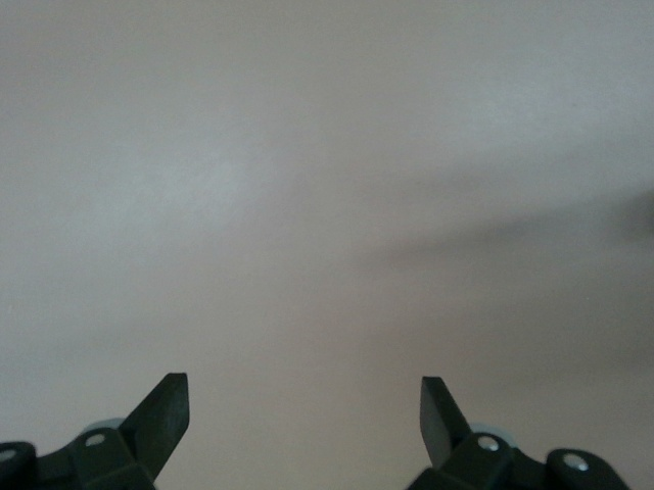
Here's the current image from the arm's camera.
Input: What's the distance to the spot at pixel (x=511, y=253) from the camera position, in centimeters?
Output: Maybe 55.5cm.
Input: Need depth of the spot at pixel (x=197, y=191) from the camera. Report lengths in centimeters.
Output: Roughly 53.8cm.
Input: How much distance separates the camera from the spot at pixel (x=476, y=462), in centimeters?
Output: Around 9.8cm.
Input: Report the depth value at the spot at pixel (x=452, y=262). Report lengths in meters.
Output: The camera is 0.556m from the spot at pixel (x=452, y=262).
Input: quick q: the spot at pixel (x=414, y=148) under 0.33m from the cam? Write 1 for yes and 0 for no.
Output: 0
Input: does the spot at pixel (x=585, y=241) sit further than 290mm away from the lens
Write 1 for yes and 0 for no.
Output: 1
